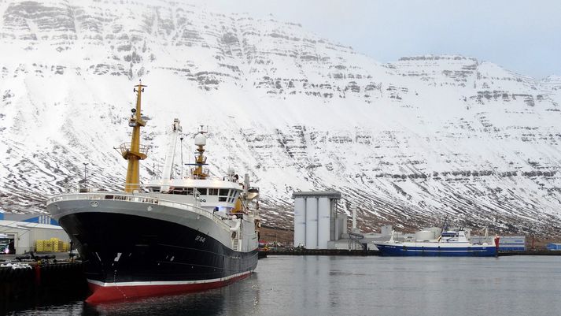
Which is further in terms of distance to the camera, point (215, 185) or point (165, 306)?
point (215, 185)

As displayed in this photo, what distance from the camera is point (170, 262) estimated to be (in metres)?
59.7

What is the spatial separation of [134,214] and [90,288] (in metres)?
7.63

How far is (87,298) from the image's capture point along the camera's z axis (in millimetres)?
59812

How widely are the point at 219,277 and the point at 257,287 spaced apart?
908cm

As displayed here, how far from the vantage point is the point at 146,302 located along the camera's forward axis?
5725cm

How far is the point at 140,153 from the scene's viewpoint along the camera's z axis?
68.2 m

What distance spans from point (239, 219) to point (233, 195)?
2.37 meters

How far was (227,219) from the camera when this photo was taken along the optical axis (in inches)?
2899

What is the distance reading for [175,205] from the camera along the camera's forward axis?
59344 mm

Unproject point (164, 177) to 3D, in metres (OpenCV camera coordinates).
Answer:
(-11.00, 1.86, 74.25)

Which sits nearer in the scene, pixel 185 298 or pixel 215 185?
pixel 185 298

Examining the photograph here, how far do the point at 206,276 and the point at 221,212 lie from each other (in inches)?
402

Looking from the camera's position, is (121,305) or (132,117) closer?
(121,305)

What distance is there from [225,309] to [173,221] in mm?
7562

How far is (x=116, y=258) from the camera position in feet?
187

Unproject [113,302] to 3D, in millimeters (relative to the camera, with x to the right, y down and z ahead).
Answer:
(-12233, 10560, 57656)

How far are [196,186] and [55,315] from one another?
22.5 m

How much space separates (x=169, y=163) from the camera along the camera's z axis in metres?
74.5

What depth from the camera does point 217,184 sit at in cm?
7481

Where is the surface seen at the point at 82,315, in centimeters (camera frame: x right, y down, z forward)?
(-1348, 1070, 5344)
